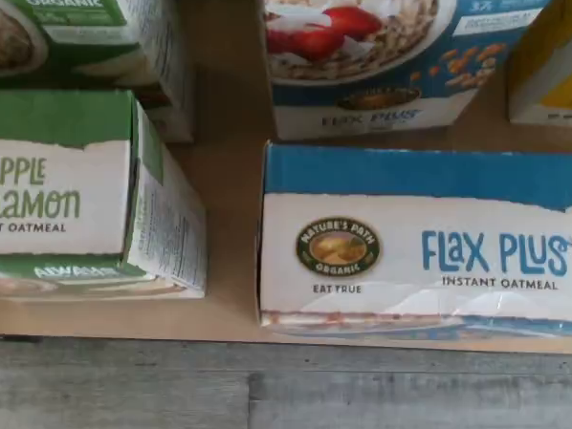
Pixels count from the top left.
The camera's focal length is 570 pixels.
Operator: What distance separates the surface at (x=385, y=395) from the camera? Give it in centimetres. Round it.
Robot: 46 centimetres
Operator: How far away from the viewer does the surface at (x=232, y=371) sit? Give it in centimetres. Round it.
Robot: 47 centimetres
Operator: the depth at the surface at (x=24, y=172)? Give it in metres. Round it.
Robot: 0.21 metres
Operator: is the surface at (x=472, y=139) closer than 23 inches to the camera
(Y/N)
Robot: Y
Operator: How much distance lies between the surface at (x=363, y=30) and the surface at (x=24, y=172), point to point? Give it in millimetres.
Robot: 154 millimetres
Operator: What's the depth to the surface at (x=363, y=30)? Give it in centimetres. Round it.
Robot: 26 centimetres
